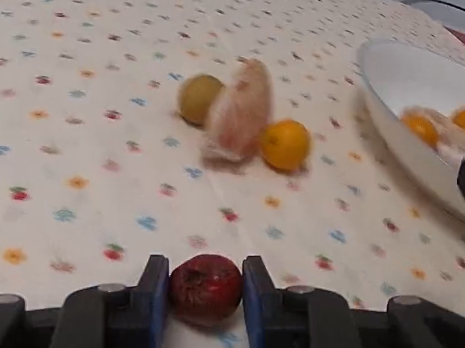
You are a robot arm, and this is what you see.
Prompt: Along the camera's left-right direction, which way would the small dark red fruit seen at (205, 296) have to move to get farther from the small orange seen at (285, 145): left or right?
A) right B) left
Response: B) left

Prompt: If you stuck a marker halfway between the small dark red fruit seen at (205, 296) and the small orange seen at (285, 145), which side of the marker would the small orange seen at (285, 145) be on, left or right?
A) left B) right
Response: B) right

